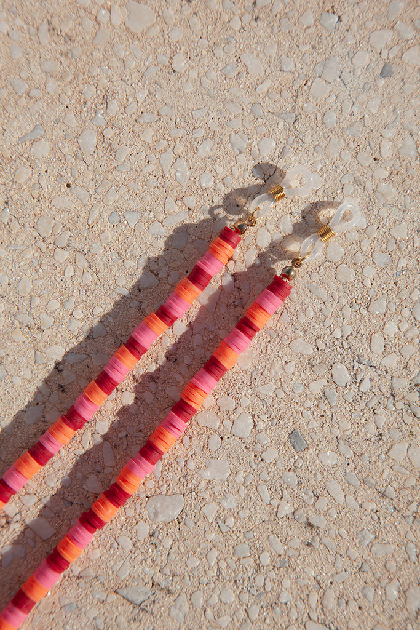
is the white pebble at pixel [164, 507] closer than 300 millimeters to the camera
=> yes
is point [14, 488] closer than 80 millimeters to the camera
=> no
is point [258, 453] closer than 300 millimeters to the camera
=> yes
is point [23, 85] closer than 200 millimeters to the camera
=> yes
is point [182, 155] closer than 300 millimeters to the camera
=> yes
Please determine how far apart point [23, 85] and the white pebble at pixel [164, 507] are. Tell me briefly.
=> The estimated distance from the white pebble at pixel [164, 507] to point [23, 85] is 0.129 meters.
